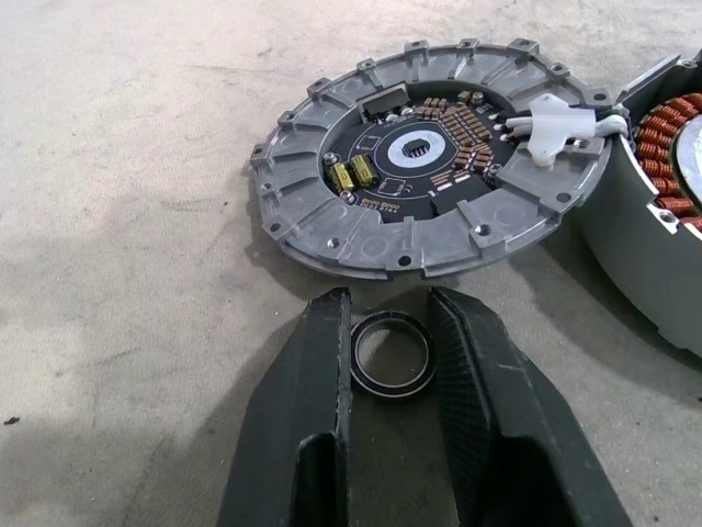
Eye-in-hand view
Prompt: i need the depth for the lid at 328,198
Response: approx. 10.8cm

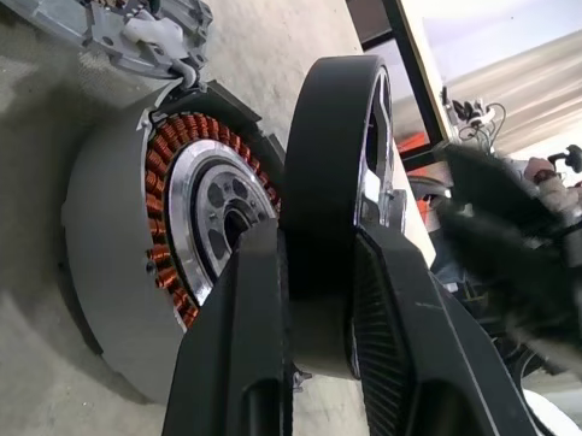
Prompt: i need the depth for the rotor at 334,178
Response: approx. 9.1cm

